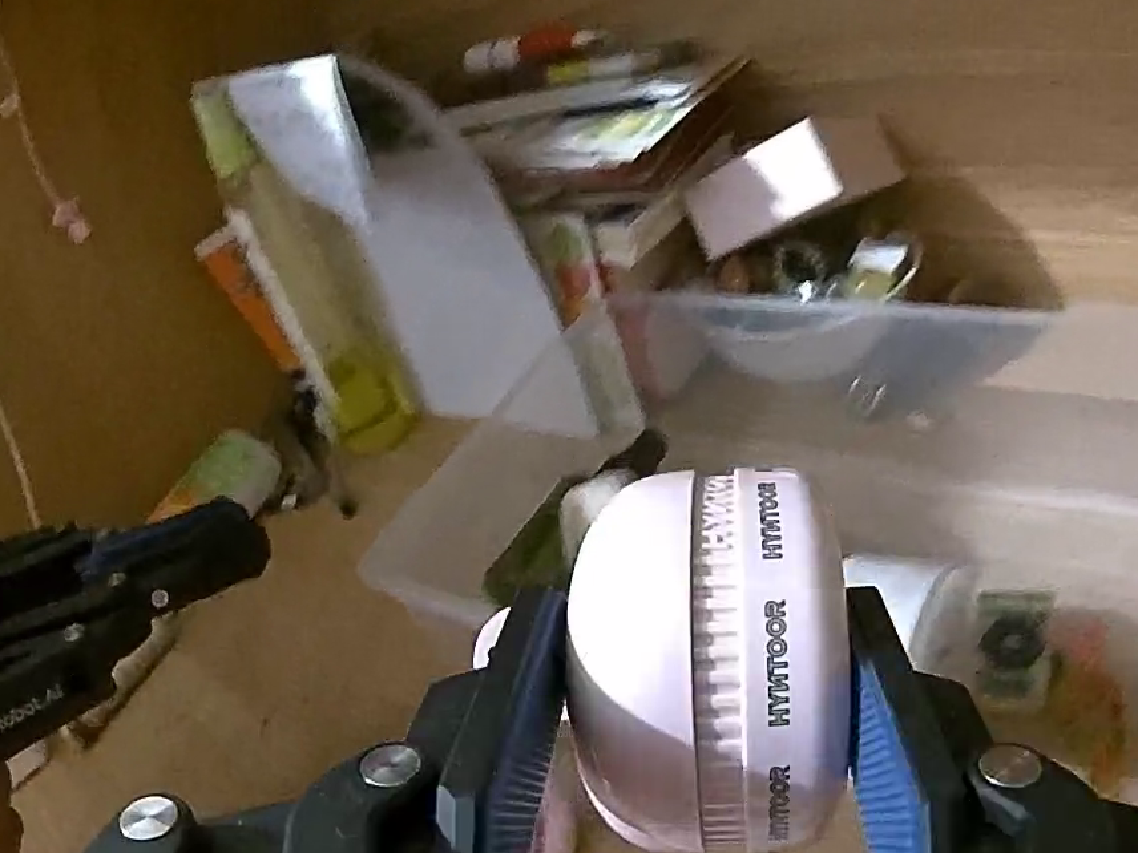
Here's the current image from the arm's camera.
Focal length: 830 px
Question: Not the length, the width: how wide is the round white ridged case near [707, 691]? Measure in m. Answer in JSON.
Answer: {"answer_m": 0.036}

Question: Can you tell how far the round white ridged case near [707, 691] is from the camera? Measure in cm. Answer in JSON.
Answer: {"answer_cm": 9.7}

